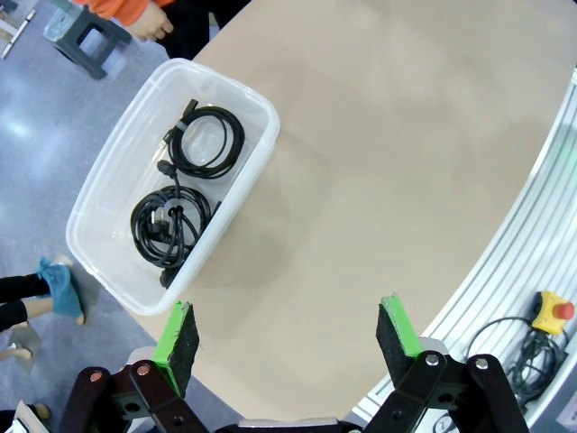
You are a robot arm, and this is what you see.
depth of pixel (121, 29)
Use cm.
149.3 cm
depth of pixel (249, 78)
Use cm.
52.0 cm
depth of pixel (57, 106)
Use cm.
164.0 cm
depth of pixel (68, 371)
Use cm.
149.4 cm
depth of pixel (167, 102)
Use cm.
45.4 cm
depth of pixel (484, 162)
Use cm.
46.2 cm
